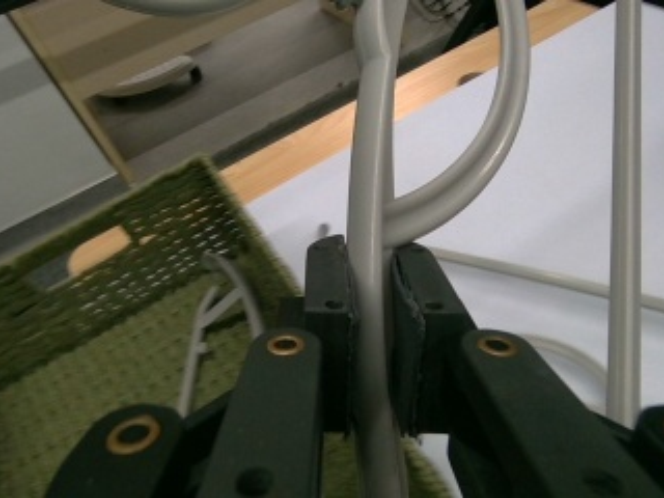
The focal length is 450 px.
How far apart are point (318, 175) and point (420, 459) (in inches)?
13.76

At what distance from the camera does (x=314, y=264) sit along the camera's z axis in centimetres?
9.0

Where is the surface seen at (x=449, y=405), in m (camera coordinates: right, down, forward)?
(0.020, 0.027, 0.078)

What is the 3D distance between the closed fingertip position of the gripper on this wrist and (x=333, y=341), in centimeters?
3.8

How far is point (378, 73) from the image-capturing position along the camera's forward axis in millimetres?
101

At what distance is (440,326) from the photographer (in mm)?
76

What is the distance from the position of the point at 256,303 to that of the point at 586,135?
379 mm

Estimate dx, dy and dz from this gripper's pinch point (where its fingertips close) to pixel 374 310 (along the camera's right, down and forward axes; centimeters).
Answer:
(0.2, 0.4, -2.6)

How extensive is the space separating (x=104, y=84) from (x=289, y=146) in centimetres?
102.7

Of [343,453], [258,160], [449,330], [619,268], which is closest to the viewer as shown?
[449,330]

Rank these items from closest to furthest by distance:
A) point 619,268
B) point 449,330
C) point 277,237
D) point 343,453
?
point 449,330, point 343,453, point 619,268, point 277,237

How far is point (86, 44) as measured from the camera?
1.21 m

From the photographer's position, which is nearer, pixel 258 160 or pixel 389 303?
pixel 389 303

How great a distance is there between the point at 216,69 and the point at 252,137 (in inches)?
21.11

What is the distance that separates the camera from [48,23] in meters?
1.14

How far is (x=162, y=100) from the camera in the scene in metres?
1.81

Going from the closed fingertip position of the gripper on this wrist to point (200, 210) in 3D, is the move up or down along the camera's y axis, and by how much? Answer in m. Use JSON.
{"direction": "up", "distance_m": 0.041}

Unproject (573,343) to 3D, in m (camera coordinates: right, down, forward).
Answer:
(0.181, 0.071, 0.340)

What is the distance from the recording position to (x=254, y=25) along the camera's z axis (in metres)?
2.09

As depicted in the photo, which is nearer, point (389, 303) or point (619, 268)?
point (389, 303)

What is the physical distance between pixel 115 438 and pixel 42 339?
1.279 feet

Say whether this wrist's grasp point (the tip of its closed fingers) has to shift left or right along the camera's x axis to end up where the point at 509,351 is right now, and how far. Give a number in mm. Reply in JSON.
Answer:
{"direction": "right", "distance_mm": 21}

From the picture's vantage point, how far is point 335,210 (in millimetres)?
460

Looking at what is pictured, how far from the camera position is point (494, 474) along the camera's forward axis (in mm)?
63

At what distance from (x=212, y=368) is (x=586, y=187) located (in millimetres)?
377

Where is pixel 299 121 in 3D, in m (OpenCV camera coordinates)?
(-0.115, -0.452, 1.592)

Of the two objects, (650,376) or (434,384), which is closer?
(434,384)
